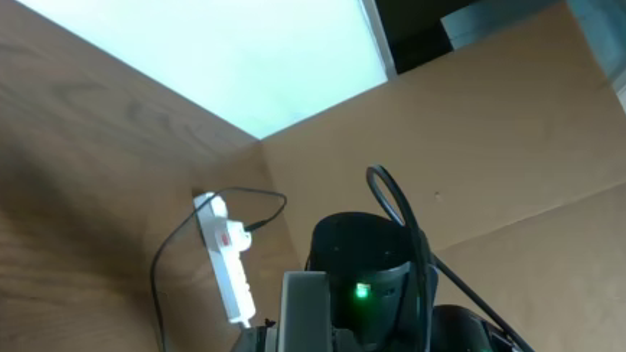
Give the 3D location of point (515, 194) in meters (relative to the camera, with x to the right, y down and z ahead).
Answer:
(0.435, 0.039, 1.005)

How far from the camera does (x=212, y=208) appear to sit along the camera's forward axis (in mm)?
749

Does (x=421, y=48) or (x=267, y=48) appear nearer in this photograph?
(x=267, y=48)

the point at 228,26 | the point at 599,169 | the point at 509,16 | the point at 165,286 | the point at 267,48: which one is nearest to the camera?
the point at 165,286

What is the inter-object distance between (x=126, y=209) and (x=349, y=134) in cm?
67.3

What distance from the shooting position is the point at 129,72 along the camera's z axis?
0.72m

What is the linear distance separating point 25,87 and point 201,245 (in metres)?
0.33

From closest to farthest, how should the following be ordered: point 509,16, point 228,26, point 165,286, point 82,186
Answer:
1. point 82,186
2. point 165,286
3. point 228,26
4. point 509,16

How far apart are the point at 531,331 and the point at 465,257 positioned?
19.4 cm

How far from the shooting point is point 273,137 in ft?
3.99

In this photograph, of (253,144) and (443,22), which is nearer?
(443,22)

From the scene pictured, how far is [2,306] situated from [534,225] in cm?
94.1

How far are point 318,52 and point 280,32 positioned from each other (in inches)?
5.05

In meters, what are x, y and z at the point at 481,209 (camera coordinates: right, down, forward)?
(0.367, 0.074, 1.022)

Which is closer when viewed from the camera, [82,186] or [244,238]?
[82,186]

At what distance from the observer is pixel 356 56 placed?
984mm

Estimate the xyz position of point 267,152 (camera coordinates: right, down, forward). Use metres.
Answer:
(-0.117, -0.061, 1.214)

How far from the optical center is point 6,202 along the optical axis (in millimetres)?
415

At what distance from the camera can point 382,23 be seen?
3.080ft

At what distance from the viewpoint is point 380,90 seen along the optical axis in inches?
45.20

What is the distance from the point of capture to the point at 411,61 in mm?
1108

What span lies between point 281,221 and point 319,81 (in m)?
0.35

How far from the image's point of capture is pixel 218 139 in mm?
963
